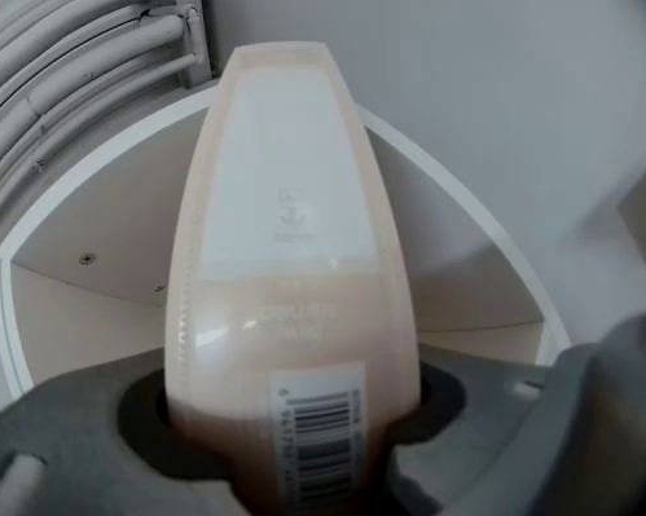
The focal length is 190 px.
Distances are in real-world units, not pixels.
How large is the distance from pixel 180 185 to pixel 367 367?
0.575 ft

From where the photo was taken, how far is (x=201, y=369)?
0.190 ft

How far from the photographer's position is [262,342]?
65mm

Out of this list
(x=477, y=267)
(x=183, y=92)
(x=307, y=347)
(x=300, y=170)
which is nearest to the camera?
(x=307, y=347)

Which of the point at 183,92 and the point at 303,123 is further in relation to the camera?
the point at 183,92

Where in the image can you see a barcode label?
(317, 440)

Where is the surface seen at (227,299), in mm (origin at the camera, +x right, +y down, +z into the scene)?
(-35, 16, 67)

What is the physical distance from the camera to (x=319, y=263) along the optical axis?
78mm

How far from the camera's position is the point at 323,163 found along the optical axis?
9.2 cm

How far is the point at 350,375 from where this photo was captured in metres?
0.07

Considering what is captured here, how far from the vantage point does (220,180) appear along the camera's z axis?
0.08 meters

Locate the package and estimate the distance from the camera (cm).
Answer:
(290, 239), 7.8 cm

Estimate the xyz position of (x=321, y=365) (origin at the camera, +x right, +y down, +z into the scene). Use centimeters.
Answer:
(0.0, 3.9, 6.7)

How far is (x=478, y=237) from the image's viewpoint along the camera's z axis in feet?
0.45

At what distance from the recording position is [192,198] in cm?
7.4

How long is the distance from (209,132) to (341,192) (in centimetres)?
8.0

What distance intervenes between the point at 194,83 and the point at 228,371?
106.0cm

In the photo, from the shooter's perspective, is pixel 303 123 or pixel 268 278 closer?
pixel 268 278

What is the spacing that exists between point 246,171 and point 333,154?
1.78 inches
